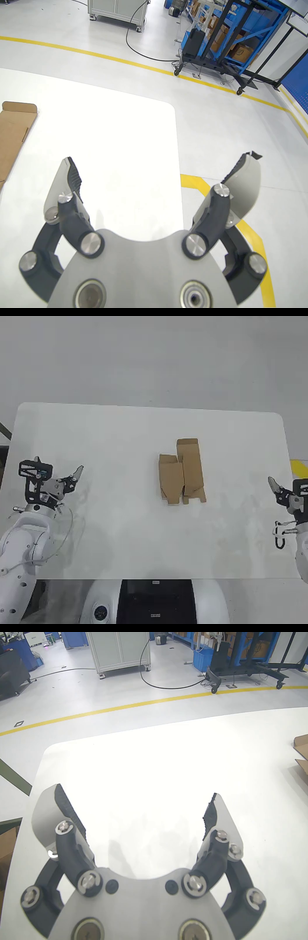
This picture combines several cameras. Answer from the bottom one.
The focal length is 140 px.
**Which is closest to the camera between the spot at (x=204, y=746) and the spot at (x=209, y=652)?**
The spot at (x=204, y=746) is closest.

**does the spot at (x=220, y=671) sit closer to the lens than the spot at (x=173, y=720) does
Answer yes or no.**
no

**Give the depth of the spot at (x=231, y=707) relative to the camera.**
1.60 m.

**The spot at (x=262, y=770) is it farther from camera than the spot at (x=41, y=642)? Answer yes or no.**
no

